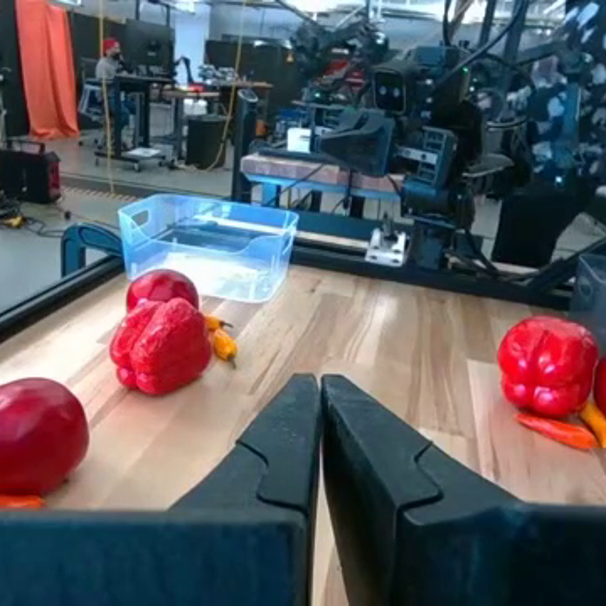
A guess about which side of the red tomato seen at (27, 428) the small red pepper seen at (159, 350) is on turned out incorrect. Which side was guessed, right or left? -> Left.
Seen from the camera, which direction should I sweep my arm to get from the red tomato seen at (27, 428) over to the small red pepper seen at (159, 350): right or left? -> Right.
